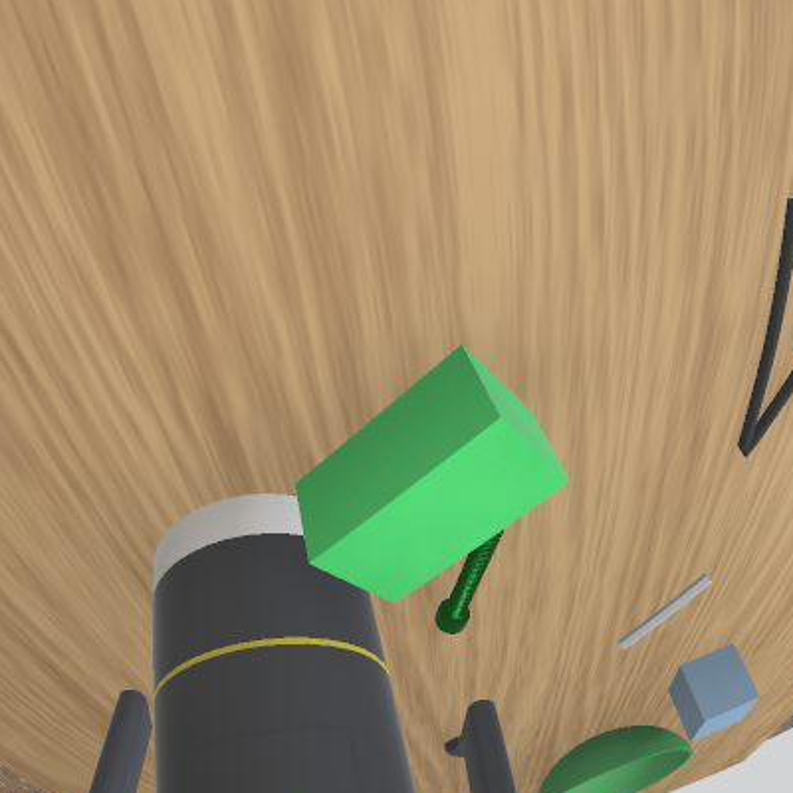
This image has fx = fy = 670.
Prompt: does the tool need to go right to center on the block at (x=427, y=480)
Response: yes

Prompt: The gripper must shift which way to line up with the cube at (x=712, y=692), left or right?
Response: right

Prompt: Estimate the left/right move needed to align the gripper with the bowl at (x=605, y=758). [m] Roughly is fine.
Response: 0.19 m right

